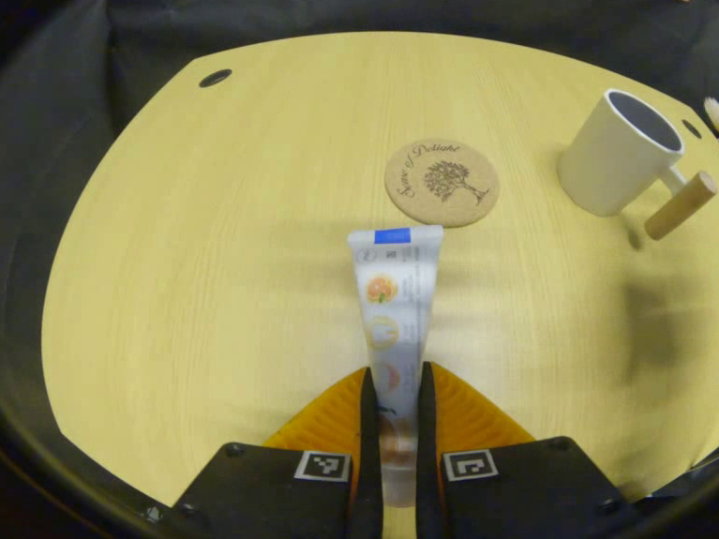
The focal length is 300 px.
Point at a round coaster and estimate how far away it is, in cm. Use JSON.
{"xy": [440, 176], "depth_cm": 25.9}
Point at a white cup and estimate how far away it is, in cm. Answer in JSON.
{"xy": [623, 153], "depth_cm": 16.8}
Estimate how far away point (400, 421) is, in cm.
11.2
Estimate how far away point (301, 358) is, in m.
0.187
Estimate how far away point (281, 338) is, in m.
0.193
